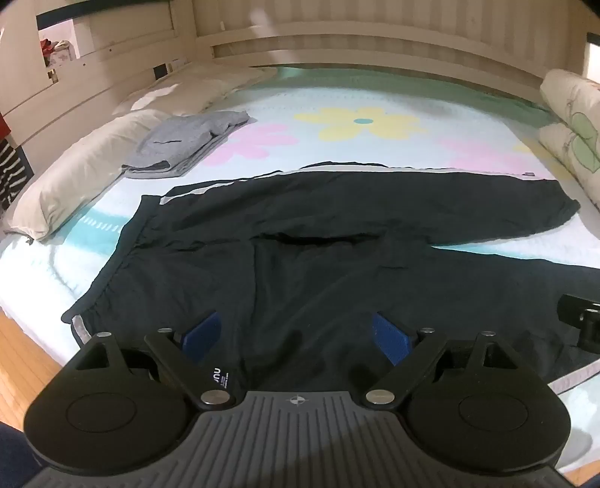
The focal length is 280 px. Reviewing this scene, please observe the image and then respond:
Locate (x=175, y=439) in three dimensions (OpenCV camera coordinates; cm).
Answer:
(-2.6, 3.9, 4.5)

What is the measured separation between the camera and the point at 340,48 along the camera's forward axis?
0.986 meters

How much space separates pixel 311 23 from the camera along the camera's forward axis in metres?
0.914

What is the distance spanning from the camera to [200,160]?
549 mm

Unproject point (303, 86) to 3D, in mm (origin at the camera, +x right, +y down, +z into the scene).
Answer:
(20, -602, 906)

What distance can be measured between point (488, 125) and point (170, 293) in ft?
2.940

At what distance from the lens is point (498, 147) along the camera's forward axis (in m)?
0.535

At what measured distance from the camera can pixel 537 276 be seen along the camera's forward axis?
262 millimetres

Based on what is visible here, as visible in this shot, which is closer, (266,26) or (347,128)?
(347,128)

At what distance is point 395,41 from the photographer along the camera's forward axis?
0.891 meters

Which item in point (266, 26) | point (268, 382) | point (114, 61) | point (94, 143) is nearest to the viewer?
point (268, 382)

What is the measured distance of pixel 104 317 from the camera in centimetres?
26.0

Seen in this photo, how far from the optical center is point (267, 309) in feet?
0.883

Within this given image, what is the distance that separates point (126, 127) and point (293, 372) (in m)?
0.715

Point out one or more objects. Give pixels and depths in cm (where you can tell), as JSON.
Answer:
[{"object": "wooden headboard", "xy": [338, 45], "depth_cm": 98.1}, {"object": "folded grey garment", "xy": [184, 146], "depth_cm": 53.8}, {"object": "flowered bed sheet", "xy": [360, 124], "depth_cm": 62.2}, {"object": "wooden floor", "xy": [19, 357]}]

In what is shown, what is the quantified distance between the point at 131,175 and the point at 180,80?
0.624 m

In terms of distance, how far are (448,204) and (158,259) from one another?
0.388 metres

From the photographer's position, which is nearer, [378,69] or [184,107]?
[184,107]
